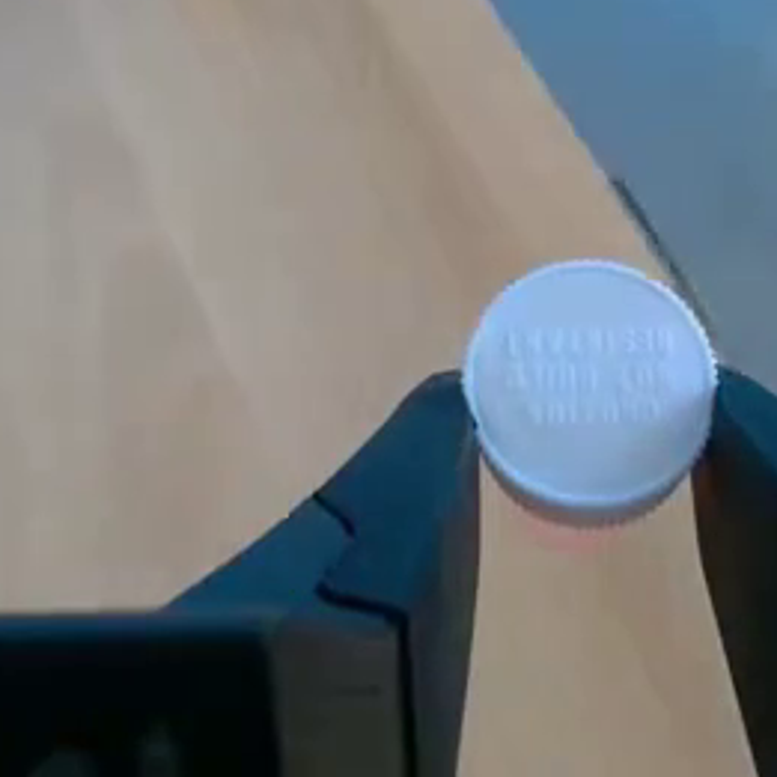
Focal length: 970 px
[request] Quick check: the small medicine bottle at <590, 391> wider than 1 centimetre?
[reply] yes
